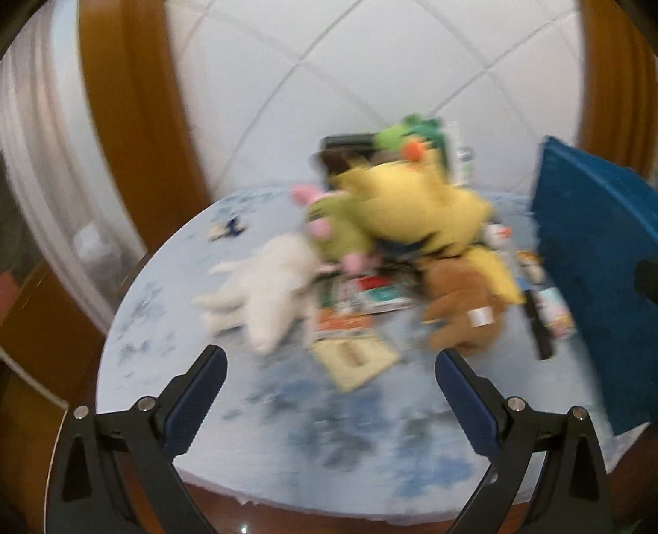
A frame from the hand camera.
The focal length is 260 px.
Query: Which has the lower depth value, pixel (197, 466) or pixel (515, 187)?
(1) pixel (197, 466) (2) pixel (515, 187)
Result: 1
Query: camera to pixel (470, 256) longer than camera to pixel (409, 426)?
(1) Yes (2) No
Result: 1
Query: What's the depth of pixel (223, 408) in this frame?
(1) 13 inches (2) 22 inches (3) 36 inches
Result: 1
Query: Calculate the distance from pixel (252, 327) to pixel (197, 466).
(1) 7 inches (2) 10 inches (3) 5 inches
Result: 2
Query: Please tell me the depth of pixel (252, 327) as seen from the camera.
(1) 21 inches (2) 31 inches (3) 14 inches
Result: 3
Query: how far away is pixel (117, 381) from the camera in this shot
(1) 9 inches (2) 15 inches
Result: 2
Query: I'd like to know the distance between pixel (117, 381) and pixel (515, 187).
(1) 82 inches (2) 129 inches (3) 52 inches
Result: 3
